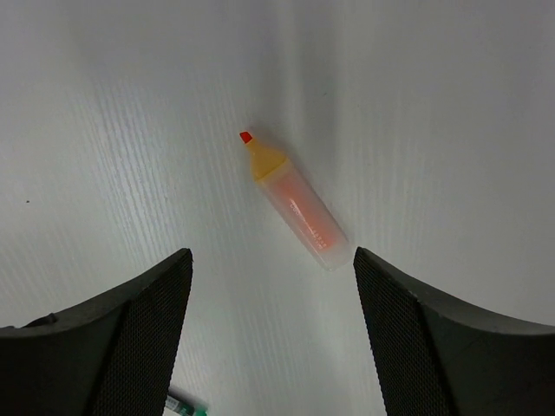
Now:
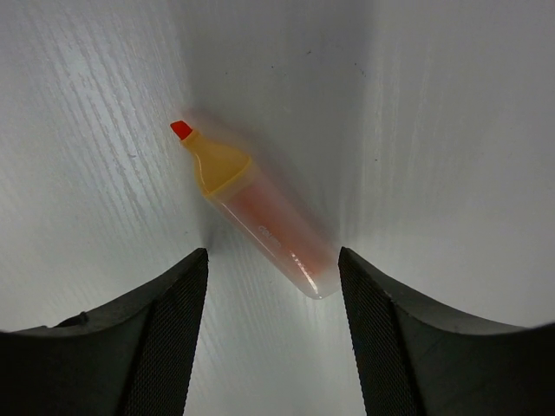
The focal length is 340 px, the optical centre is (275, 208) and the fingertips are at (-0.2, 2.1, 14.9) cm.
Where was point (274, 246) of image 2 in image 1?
[300, 221]
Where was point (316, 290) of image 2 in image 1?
[328, 262]
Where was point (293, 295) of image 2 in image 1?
[311, 269]
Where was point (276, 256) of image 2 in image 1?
[300, 230]
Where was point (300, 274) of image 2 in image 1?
[317, 246]
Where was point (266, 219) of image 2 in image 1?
[296, 200]
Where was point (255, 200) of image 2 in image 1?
[289, 185]
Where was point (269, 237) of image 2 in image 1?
[297, 214]
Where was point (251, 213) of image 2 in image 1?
[286, 194]
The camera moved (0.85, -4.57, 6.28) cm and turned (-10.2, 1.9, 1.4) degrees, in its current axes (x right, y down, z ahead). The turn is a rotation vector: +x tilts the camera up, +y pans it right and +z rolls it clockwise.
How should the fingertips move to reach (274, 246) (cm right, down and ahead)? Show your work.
Match in image 1: (300, 221)
Lens distortion: small
Without the rotation = (300, 221) rotated by (10.2, -1.9, -1.4) degrees = (288, 160)
Parallax in y = 160 − 246 = -86 px
Pixels from centre = 160 − 208 = -48 px
Depth = (focal length × move down − pixels from centre × move ahead) / parallax = (340 × (-4.57) − (-48) × 6.28) / (-86) = (-1553.8 − (-301.44)) / (-86) = -1252.36 / (-86) = 14.6 cm
Right of the camera = (x − centre x) × depth / focal length = (274 − 275) × 14.6 / 340 = 0.0 cm
Down from the camera = (y − centre y) × depth / focal length = (246 − 208) × 14.6 / 340 = 1.6 cm
Offset = (right, down, depth) − fingertips = (0.0, 1.6, 14.6) − (-0.2, 2.1, 14.9) = (0.2, -0.5, -0.3) cm
Is that point where the fingertips would close? yes
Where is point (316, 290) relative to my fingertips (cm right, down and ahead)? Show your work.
Match in image 1: (328, 262)
Lens distortion: small
Without the rotation = (328, 262) rotated by (10.2, -1.9, -1.4) degrees = (316, 200)
Parallax in y = 200 − 290 = -90 px
Pixels from centre = 200 − 208 = -8 px
Depth = (focal length × move down − pixels from centre × move ahead) / parallax = (340 × (-4.57) − (-8) × 6.28) / (-90) = (-1553.8 − (-50.24)) / (-90) = -1503.56 / (-90) = 16.7 cm
Right of the camera = (x − centre x) × depth / focal length = (316 − 275) × 16.7 / 340 = 2.0 cm
Down from the camera = (y − centre y) × depth / focal length = (290 − 208) × 16.7 / 340 = 4.0 cm
Offset = (right, down, depth) − fingertips = (2.0, 4.0, 16.7) − (-0.2, 2.1, 14.9) = (2.2, 1.9, 1.8) cm
Is that point where the fingertips would close? no
